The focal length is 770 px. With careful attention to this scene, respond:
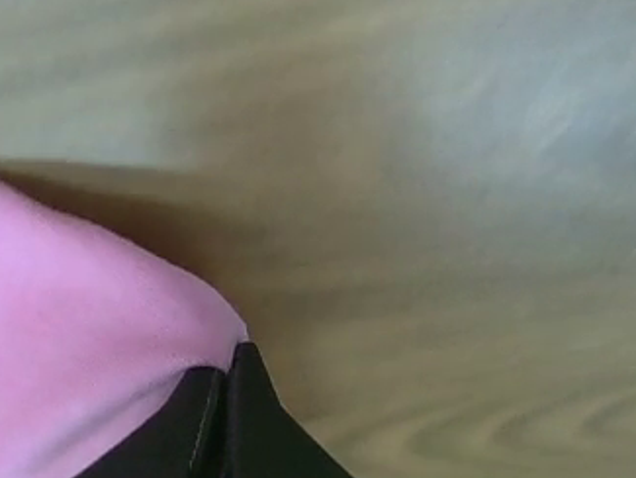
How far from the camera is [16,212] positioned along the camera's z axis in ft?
0.476

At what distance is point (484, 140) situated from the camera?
145 mm

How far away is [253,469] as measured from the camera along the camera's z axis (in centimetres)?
8.6

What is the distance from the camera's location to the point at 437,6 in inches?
5.27

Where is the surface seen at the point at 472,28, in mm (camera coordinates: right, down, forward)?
(26, -36, 136)

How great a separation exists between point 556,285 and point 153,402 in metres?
0.085

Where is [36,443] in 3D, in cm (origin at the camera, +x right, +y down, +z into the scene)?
(-5.9, 4.3, 15.6)

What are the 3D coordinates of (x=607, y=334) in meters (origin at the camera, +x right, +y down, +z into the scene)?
(0.060, 0.020, 0.164)

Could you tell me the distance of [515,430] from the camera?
0.575ft

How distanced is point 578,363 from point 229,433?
96mm

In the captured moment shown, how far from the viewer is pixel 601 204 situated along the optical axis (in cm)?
15.1

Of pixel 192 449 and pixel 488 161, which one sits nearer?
pixel 192 449

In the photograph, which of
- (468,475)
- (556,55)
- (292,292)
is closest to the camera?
(556,55)

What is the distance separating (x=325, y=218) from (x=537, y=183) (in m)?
0.040

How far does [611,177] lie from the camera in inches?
5.85

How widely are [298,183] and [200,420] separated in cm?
5.8

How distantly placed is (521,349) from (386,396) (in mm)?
31

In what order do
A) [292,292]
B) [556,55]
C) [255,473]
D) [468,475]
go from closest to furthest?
[255,473] → [556,55] → [292,292] → [468,475]

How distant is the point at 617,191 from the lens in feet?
0.492

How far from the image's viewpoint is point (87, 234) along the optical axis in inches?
5.77

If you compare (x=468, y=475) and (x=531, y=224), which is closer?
(x=531, y=224)

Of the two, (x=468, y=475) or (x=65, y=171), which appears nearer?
(x=65, y=171)

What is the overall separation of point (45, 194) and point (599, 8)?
0.106 metres
